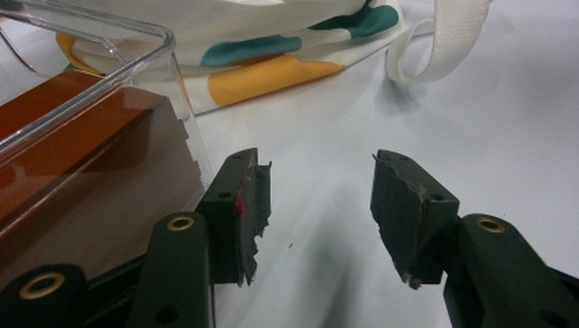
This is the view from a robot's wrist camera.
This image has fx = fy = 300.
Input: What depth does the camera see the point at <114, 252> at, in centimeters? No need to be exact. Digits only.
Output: 10
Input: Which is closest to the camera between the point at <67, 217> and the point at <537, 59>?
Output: point at <67, 217>
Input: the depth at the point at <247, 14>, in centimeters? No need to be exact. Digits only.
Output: 15
